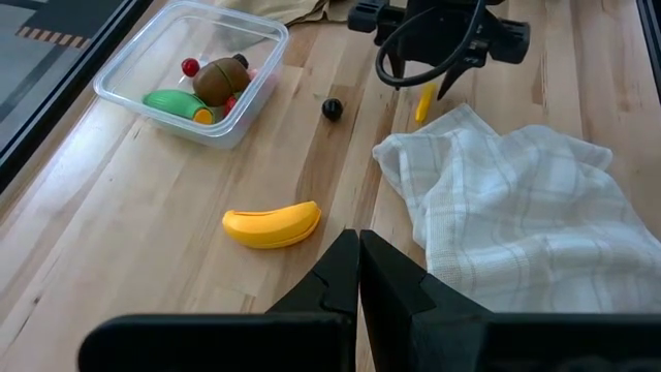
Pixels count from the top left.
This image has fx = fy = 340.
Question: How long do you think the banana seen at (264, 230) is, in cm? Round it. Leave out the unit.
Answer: 9

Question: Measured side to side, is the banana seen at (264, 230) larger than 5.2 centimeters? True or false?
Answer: False.

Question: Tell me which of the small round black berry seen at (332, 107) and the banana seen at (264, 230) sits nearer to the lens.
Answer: banana

